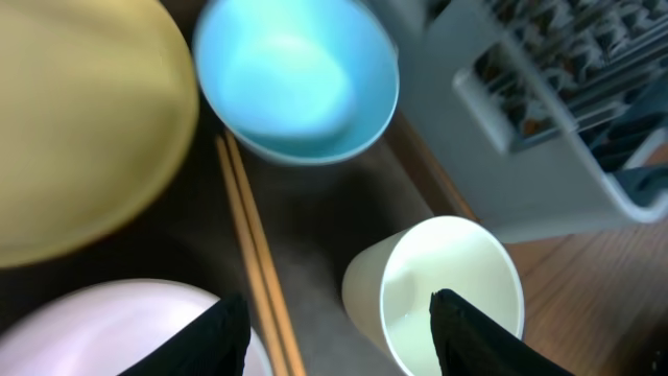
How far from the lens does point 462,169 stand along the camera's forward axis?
9.90 inches

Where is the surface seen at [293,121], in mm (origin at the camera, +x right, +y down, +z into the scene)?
(-30, -47, 236)

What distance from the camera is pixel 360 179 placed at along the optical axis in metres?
0.24

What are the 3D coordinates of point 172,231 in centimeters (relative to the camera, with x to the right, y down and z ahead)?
(-9.7, 2.5, 19.9)

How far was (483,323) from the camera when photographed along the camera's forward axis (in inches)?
2.76

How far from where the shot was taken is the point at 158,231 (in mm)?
197

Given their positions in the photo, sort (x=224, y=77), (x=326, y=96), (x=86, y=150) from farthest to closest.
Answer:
(x=326, y=96) > (x=224, y=77) > (x=86, y=150)

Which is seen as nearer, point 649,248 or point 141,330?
point 141,330

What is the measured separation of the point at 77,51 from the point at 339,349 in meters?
0.24

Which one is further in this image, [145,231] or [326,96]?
[326,96]

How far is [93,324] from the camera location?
15.4 cm

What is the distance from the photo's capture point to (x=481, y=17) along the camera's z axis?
0.594 ft

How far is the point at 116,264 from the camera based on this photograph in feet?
0.61

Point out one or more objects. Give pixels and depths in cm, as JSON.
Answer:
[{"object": "long wooden chopsticks", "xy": [248, 230], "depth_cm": 21.1}]

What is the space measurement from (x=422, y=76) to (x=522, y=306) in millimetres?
155

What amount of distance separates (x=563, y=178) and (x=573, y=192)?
11 millimetres

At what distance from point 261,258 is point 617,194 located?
20.3 cm

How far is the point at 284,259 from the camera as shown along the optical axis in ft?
0.71
